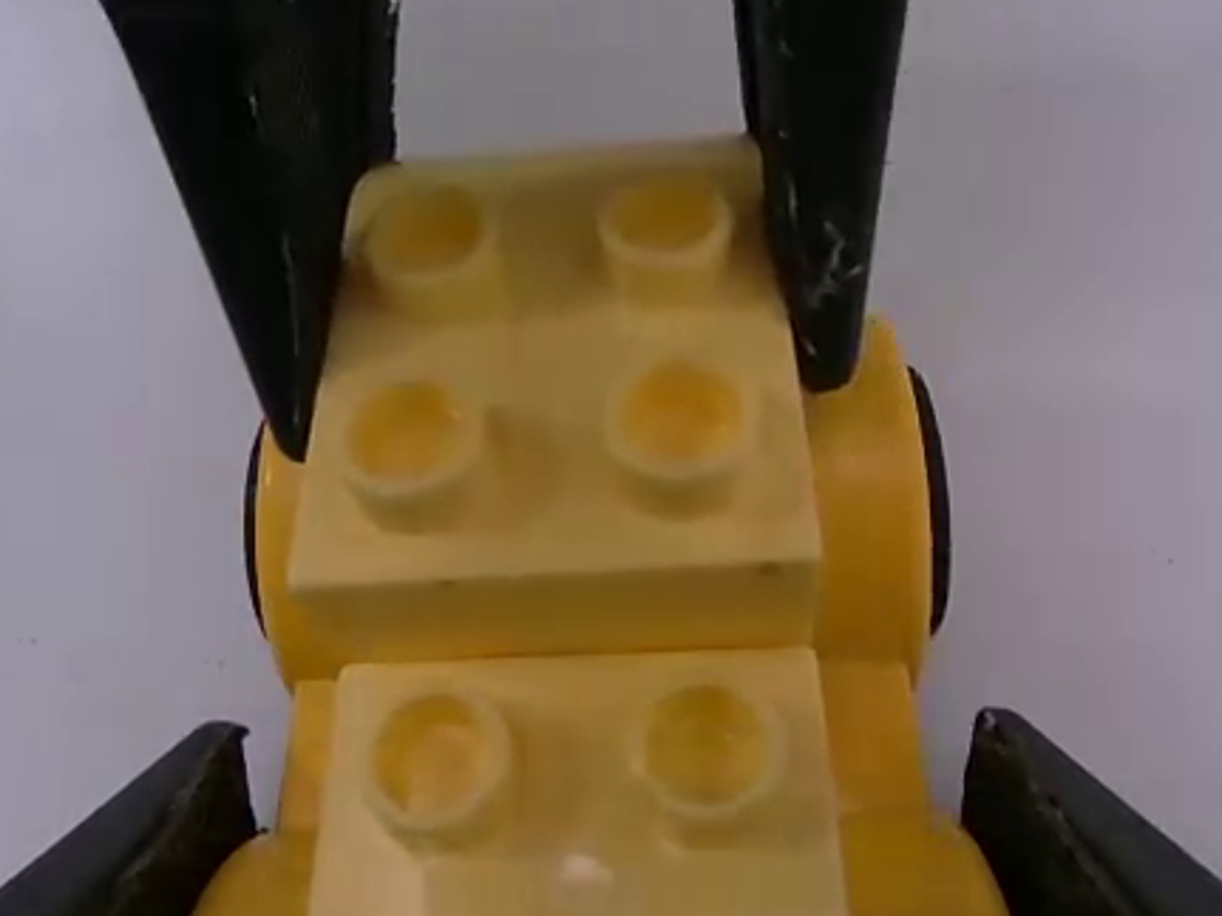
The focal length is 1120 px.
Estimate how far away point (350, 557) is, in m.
0.071
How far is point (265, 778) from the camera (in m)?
0.109
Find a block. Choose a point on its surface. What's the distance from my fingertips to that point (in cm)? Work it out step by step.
Where the fingertips would meet: at (612, 786), depth ≈ 9.5 cm
Block: at (579, 849), depth ≈ 6.4 cm
Forward = object depth − fingertip depth = 6.4 − 9.5 = -3.1 cm
Right of the fingertips ≈ -0.2 cm
Down from the fingertips ≈ -0.8 cm
Total distance = √(forward² + right² + down²) = √((-3.1)² + (-0.2)² + (-0.8)²) = 3.2 cm
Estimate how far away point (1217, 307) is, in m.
0.133
